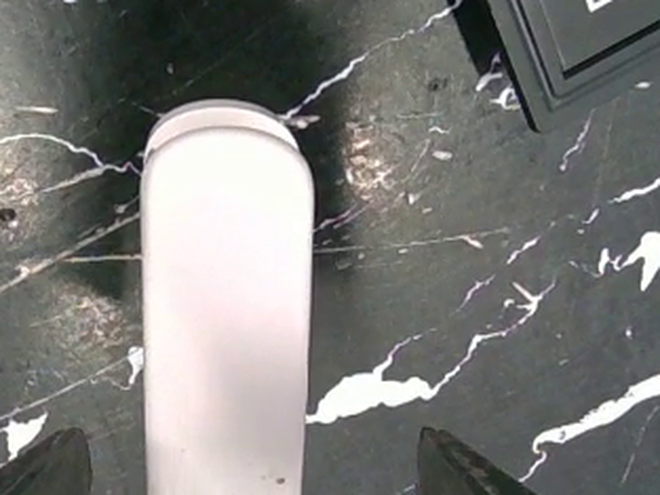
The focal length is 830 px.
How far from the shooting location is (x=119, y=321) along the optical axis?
0.17m

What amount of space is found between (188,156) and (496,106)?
70mm

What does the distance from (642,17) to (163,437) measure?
0.352 feet

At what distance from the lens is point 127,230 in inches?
6.62

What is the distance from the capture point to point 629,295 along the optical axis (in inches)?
7.64

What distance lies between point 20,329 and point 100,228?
0.097 feet

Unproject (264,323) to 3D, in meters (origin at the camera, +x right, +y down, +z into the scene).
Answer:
(-0.011, 0.013, 0.135)

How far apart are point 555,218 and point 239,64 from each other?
7.5 centimetres

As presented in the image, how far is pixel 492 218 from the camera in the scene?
0.593 ft

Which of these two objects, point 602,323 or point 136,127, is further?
point 602,323

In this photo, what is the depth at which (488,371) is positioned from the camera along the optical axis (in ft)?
0.64

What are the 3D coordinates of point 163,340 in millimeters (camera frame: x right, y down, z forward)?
(-27, 15, 134)

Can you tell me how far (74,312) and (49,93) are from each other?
0.152 feet

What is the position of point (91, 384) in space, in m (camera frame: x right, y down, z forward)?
(-0.054, 0.031, 0.180)

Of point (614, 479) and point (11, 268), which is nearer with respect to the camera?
point (11, 268)

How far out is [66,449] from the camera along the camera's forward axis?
126 mm

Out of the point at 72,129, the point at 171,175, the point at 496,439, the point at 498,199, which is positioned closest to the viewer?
the point at 171,175

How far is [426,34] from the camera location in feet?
0.54

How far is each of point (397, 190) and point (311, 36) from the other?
3.6cm

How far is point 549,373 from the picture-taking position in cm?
19.9

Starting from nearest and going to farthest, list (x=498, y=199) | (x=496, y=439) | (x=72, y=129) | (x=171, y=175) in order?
(x=171, y=175), (x=72, y=129), (x=498, y=199), (x=496, y=439)

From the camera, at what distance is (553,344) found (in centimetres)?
19.6

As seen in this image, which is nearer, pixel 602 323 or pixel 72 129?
pixel 72 129
